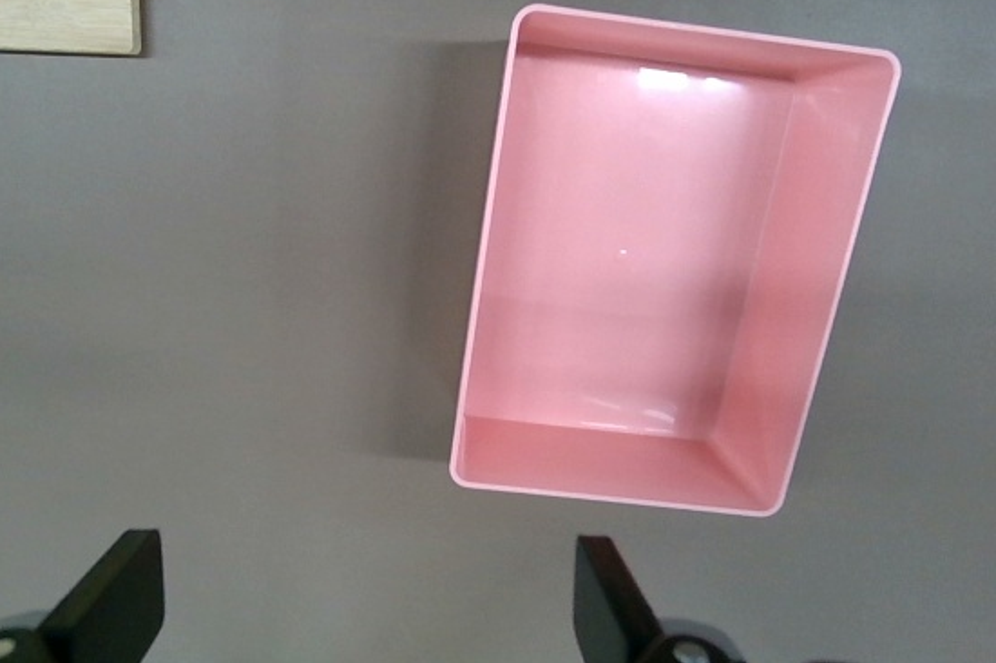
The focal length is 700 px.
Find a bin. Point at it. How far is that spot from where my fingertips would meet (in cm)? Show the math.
Where the fingertips would meet: pixel (374, 547), depth ≈ 16.4 cm
Bin: pixel (832, 270), depth ≈ 46.8 cm
Ahead = object depth − fingertip depth = 46.8 − 16.4 = 30.4 cm
Right of the fingertips ≈ 28.7 cm
Down from the fingertips ≈ -7.4 cm
Total distance = √(ahead² + right² + down²) = √(30.4² + 28.7² + (-7.4)²) = 42.5 cm
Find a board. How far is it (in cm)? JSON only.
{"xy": [53, 8], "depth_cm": 49.7}
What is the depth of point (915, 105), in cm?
52.1
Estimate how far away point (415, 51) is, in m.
0.513
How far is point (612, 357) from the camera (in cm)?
57.0
